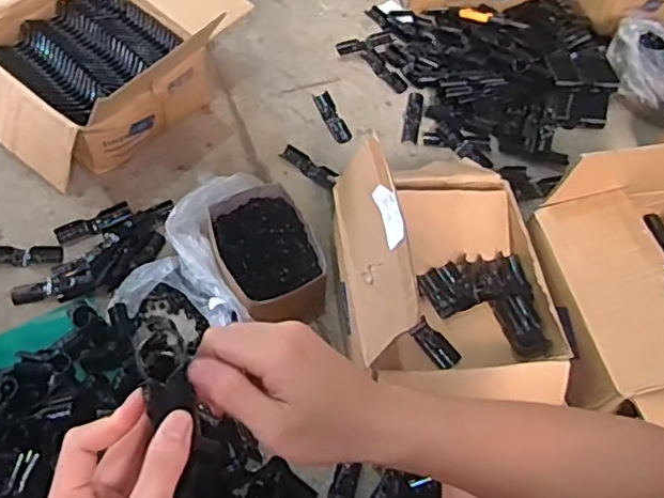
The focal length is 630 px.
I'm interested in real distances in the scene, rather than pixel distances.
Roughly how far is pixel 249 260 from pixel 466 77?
58.4 centimetres

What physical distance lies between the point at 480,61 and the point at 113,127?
0.72 m

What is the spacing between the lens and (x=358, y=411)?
0.39 m

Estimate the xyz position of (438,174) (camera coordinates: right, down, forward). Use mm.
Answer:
(174, -122, 1046)

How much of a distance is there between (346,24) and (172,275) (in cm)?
72.3

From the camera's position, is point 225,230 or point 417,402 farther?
point 225,230

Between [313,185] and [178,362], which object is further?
[313,185]

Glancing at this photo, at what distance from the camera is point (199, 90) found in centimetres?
117.0

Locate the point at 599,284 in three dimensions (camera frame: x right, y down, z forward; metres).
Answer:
(0.374, 0.050, 0.911)

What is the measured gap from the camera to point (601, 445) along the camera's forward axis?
0.41 metres

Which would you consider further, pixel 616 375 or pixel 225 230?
pixel 225 230

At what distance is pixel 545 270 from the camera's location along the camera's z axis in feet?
3.13

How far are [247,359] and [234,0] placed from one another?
95.8 centimetres

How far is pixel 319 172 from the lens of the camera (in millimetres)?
1146

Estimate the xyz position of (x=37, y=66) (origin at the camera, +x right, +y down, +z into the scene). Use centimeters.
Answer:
(-52.4, -32.5, 109.5)

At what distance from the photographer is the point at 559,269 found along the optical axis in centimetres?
94.1

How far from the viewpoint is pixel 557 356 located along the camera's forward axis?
881 millimetres

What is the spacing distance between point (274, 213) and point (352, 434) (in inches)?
26.41

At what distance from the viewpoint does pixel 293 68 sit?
4.248ft

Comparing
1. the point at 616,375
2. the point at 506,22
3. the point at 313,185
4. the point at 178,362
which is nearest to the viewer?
the point at 178,362

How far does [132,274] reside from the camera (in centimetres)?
98.7

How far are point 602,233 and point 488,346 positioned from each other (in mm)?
238

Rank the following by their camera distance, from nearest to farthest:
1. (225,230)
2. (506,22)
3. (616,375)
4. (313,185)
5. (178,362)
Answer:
1. (178,362)
2. (616,375)
3. (225,230)
4. (313,185)
5. (506,22)
